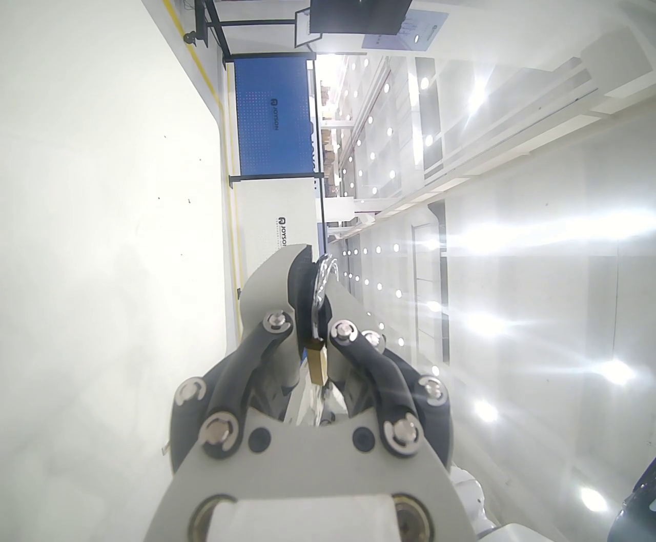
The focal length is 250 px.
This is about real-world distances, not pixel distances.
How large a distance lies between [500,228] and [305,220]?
2.569 meters

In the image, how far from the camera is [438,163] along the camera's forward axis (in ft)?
13.587

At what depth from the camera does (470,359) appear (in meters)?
3.779

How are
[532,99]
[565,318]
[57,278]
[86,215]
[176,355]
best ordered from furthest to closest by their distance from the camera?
[532,99] > [565,318] > [176,355] > [86,215] > [57,278]

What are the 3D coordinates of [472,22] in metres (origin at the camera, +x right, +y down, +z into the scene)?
(1.677, -2.704, 2.405)

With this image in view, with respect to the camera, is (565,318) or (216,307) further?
(565,318)

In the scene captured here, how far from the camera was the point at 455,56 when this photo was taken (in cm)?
295.6

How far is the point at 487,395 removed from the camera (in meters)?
3.469

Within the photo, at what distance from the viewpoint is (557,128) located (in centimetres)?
230.6

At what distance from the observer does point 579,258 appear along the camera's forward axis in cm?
232.6

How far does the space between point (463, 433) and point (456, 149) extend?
4.679 metres

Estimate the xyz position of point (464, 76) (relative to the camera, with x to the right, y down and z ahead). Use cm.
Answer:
(225.2, -298.4, 356.5)

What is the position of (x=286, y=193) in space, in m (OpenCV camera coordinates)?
(-0.402, -0.957, 3.050)

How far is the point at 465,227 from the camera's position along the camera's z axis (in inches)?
147.22

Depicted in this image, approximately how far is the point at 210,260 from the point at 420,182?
497.4 centimetres

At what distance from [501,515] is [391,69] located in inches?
318.04

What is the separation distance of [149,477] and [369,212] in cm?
658.4

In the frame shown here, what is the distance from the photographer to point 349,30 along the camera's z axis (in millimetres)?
2064

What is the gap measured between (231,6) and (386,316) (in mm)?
6244

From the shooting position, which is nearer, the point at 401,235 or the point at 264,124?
the point at 264,124

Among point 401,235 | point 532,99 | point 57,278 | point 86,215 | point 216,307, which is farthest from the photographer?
point 401,235

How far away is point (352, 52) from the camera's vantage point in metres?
2.980
